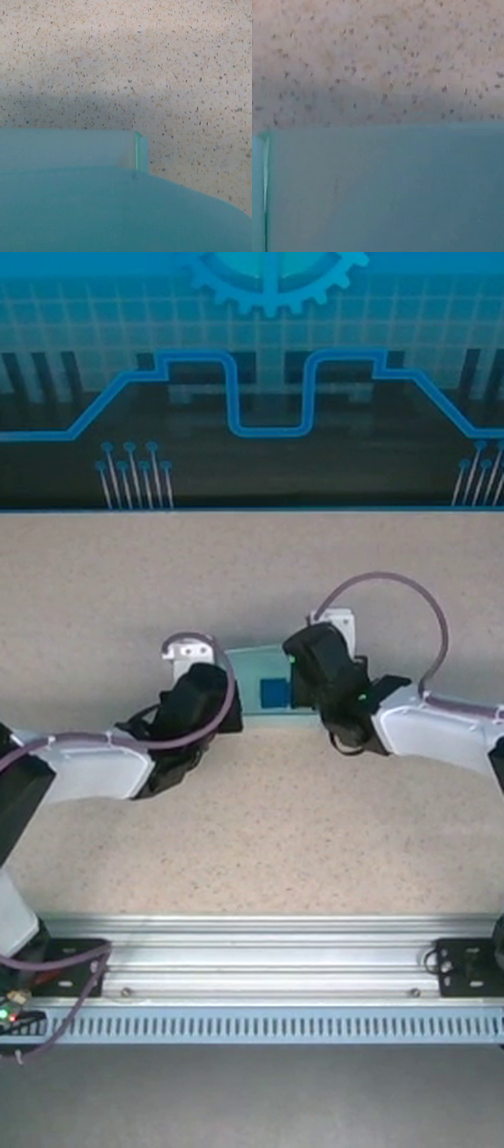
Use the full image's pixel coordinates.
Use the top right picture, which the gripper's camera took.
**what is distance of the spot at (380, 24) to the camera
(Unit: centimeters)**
Approx. 25.2 cm.

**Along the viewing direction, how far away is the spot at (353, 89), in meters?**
Approx. 0.220 m.

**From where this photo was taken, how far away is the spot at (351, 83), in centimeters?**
Approx. 22.1 cm.

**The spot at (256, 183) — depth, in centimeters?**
Approx. 17.0 cm.

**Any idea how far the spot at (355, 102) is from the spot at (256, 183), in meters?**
Approx. 0.066 m.

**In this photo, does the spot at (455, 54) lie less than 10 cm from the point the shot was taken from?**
No.

